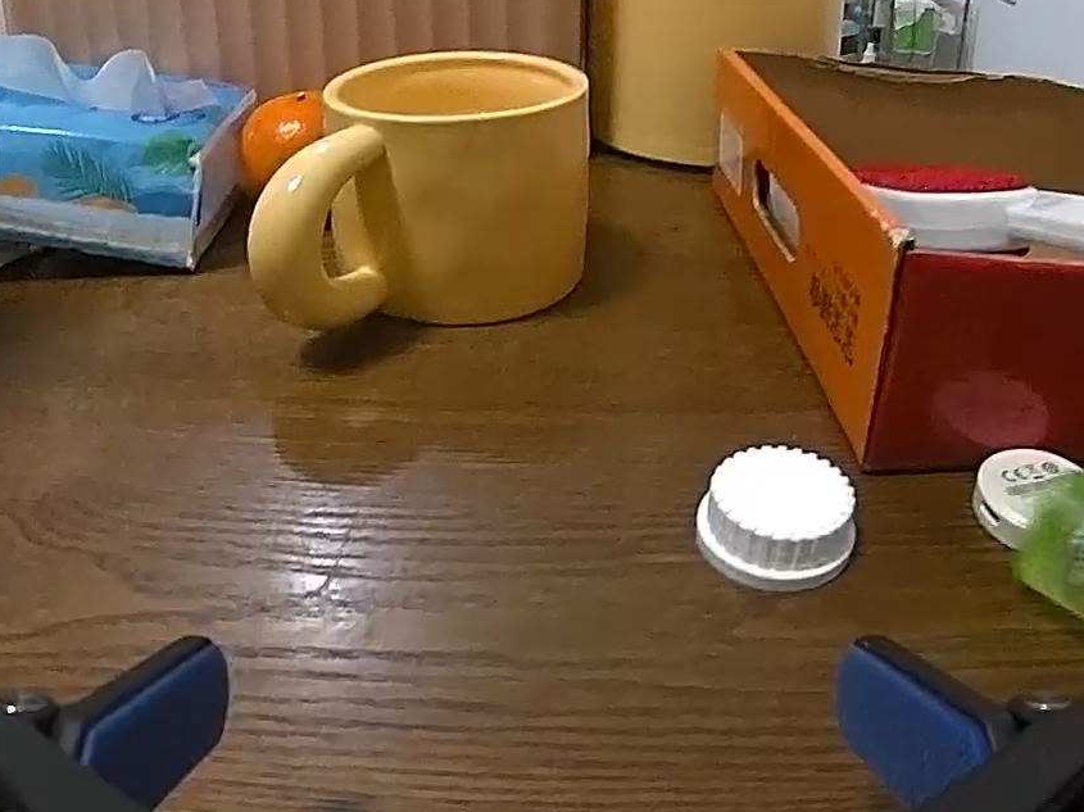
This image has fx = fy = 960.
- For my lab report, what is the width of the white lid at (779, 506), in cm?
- The white lid at (779, 506): about 4.0 cm.
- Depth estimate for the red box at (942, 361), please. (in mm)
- Roughly 244 mm from the viewpoint.
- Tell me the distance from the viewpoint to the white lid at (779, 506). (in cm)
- Looks like 23.2 cm.
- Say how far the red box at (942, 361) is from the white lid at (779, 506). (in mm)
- 63 mm
